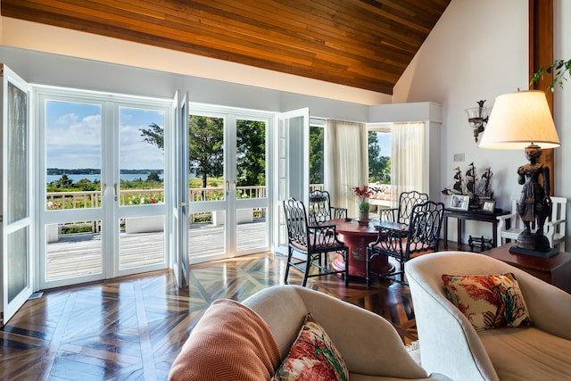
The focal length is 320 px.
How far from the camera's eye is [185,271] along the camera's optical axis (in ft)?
11.9

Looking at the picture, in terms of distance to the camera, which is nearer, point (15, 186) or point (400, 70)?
point (15, 186)

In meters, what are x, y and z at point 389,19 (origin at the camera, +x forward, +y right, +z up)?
(5.17, 1.68, 2.77)

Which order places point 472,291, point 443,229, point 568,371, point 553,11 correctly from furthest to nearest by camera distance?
1. point 443,229
2. point 553,11
3. point 472,291
4. point 568,371

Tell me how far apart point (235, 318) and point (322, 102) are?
188 inches

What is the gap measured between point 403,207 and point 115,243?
4.77 m

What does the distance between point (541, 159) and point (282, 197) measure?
368 cm

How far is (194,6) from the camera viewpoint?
3.79 meters

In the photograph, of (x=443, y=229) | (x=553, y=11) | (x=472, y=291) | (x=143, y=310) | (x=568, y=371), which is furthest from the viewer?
(x=443, y=229)

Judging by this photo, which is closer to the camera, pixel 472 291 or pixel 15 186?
pixel 472 291

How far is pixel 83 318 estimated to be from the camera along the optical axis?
2.85 m

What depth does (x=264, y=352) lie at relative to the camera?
3.29ft

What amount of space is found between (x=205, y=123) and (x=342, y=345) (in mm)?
3858

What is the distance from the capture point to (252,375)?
83 cm

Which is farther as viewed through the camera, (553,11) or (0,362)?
(553,11)

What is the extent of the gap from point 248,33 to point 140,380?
4.10 metres

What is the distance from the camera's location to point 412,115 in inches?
224

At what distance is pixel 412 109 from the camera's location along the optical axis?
5.70 metres

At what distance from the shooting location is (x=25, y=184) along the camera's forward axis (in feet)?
10.7

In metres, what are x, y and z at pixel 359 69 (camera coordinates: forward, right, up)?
(5.75, 1.34, 2.18)

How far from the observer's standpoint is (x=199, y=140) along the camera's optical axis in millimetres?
4543

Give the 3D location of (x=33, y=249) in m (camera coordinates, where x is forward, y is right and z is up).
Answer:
(3.42, -2.69, -0.63)

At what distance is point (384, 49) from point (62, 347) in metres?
5.97
